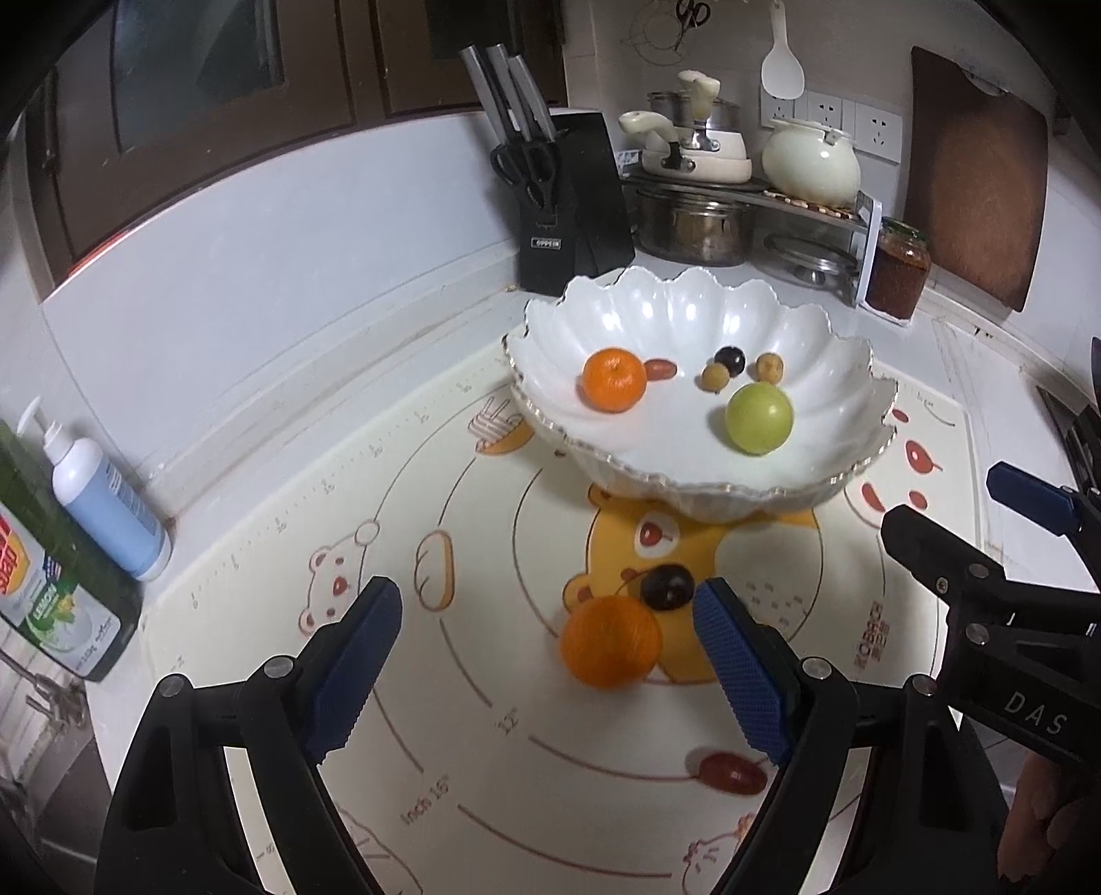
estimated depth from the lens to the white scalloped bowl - 28.1 cm
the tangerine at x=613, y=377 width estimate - 4.7 cm
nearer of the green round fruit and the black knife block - the green round fruit
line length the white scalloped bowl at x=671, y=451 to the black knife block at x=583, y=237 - 30.9 cm
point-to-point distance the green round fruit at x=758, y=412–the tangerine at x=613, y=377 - 10.4 cm
